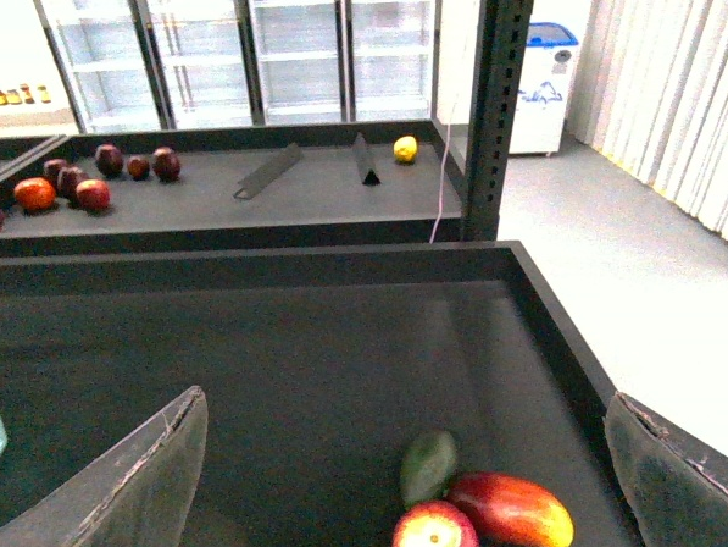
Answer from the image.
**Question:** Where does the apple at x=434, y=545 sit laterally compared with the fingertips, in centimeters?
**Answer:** 5.1 cm right, approximately.

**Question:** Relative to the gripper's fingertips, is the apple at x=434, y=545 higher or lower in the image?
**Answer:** In the image, the apple at x=434, y=545 appears lower than the gripper's fingertips.

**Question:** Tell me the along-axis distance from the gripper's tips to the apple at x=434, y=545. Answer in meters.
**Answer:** Around 0.181 m forward.

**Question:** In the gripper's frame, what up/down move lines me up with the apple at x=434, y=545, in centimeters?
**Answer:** Move 32.6 cm down.

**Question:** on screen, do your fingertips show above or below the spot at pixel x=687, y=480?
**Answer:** In the frame, the fingertips are above the spot at pixel x=687, y=480.

